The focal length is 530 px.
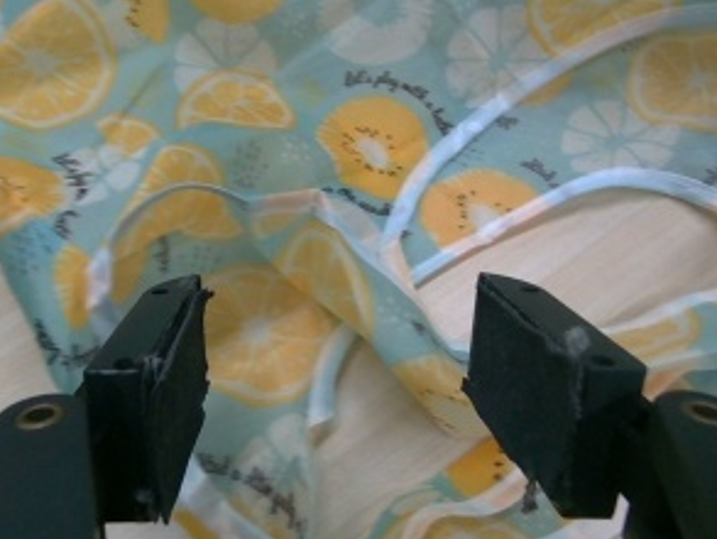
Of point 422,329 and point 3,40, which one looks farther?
point 3,40

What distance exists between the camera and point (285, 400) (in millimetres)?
159

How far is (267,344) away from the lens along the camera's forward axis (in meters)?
0.169

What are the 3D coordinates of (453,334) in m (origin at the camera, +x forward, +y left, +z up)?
(0.175, -0.030, -0.021)

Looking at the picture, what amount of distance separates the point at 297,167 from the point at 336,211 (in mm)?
30

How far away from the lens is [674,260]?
0.195 metres

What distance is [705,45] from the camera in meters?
0.233

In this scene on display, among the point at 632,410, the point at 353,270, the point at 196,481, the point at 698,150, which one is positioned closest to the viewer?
the point at 632,410

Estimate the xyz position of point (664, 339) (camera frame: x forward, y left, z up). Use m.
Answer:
(0.177, -0.095, -0.022)

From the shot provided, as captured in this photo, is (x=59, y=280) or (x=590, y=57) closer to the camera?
(x=59, y=280)

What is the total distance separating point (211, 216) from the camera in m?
0.169

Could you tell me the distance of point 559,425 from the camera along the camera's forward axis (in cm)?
7.7

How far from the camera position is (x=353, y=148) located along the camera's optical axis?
0.688 ft

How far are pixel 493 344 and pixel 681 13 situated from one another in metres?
0.210

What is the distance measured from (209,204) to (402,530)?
0.364ft

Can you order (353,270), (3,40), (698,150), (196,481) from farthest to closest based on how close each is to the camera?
(698,150), (3,40), (353,270), (196,481)

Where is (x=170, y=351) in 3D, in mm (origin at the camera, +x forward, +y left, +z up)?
(77, 28, -12)

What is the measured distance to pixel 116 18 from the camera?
19.9 cm

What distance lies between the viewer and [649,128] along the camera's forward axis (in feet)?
0.754

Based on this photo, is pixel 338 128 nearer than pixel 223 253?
No

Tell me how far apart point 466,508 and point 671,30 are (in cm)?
21.0

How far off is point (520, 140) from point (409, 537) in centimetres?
15.6

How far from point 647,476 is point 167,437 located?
0.205ft
